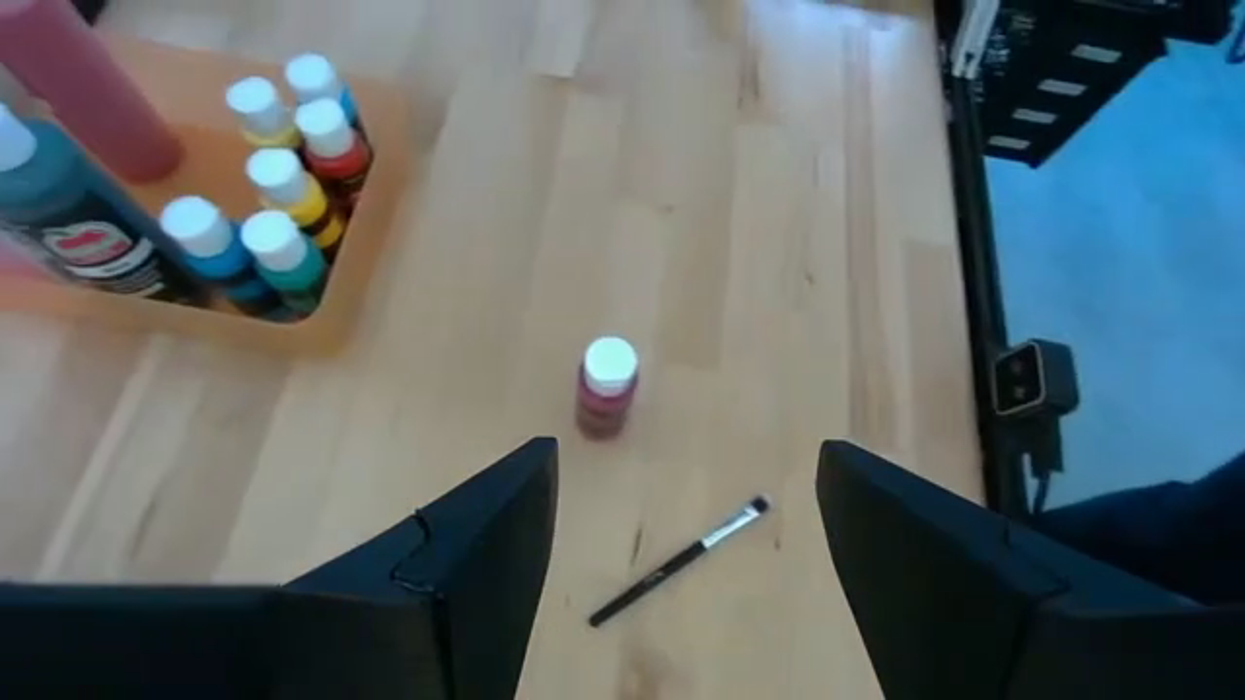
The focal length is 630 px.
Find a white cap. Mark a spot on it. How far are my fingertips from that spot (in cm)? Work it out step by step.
Where the fingertips would meet: at (686, 466), depth: about 11.0 cm
White cap: at (611, 360), depth: about 32.7 cm
Forward = object depth - fingertip depth = 32.7 - 11.0 = 21.7 cm
Right of the fingertips: about -1.9 cm
Down from the fingertips: about -1.7 cm
Total distance = sqrt(forward^2 + right^2 + down^2) = sqrt(21.7^2 + (-1.9)^2 + (-1.7)^2) = 21.8 cm
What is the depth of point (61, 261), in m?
0.332
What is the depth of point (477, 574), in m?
0.068
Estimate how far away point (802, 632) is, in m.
0.380
